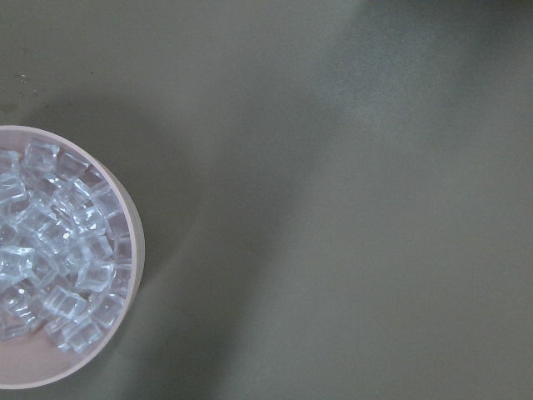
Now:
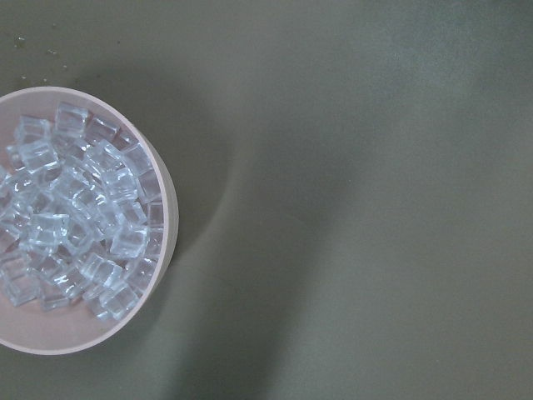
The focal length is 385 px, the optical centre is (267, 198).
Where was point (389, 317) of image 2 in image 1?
[338, 351]
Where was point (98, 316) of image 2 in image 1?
[59, 347]
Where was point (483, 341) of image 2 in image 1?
[419, 374]
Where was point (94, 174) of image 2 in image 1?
[62, 209]
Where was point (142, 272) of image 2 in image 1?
[106, 307]
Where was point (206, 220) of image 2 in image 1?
[172, 253]
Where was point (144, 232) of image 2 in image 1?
[110, 267]
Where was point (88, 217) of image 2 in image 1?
[54, 252]
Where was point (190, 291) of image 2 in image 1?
[152, 320]
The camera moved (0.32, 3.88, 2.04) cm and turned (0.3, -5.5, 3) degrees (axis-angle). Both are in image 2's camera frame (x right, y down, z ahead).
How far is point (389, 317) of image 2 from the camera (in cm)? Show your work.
In image 1: (338, 351)
Lens distortion: small
With the camera's turn undone = (338, 351) rotated by (-0.3, 5.5, -3) degrees = (385, 352)
Shift in y = 352 - 317 = 35 px
Pixels from centre = 352 - 198 = 154 px
Depth = (focal length × move down - pixels from centre × move ahead) / shift = (385 × 3.88 - 154 × 2.04) / 35 = (1493.8 - 314.16) / 35 = 1179.64 / 35 = 33.7 cm
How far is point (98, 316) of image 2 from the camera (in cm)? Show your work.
In image 1: (59, 347)
Lens distortion: small
With the camera's turn undone = (59, 347) rotated by (-0.3, 5.5, -3) degrees = (112, 352)
Shift in y = 352 - 316 = 36 px
Pixels from centre = 352 - 198 = 154 px
Depth = (focal length × move down - pixels from centre × move ahead) / shift = (385 × 3.88 - 154 × 2.04) / 36 = (1493.8 - 314.16) / 36 = 1179.64 / 36 = 32.8 cm
